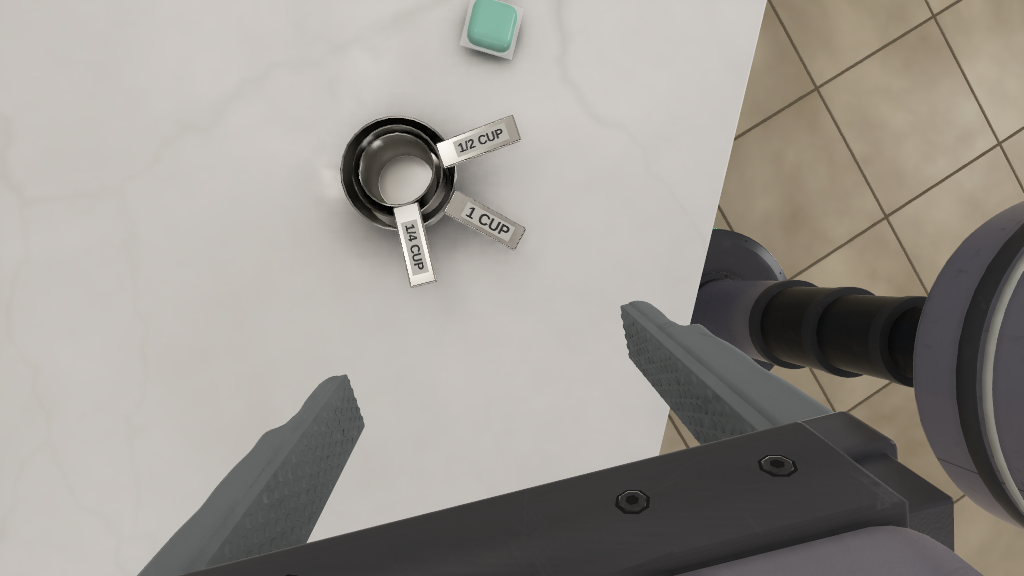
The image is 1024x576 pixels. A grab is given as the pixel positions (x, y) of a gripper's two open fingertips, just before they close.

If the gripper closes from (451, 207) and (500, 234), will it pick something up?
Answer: No

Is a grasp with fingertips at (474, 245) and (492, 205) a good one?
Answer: Yes

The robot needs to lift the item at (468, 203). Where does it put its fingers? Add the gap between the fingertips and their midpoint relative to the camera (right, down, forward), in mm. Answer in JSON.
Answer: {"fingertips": [[470, 248], [489, 197]], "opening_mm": 44, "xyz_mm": [-26, -53, 369]}

